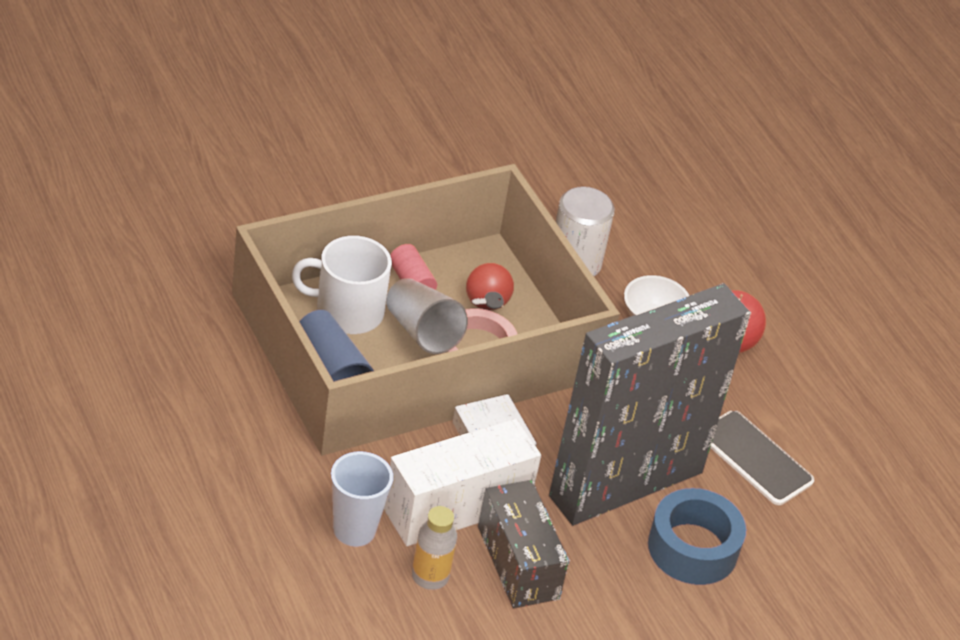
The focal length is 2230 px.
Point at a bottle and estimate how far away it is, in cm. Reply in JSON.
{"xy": [435, 549], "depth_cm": 257.2}
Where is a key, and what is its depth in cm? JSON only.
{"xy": [491, 300], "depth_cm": 290.9}
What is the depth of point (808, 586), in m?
2.70
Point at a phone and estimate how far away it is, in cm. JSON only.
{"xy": [759, 459], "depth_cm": 282.9}
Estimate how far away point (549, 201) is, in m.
3.14
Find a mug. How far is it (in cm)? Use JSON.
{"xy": [350, 282], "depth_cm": 283.8}
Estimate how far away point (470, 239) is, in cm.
305.5
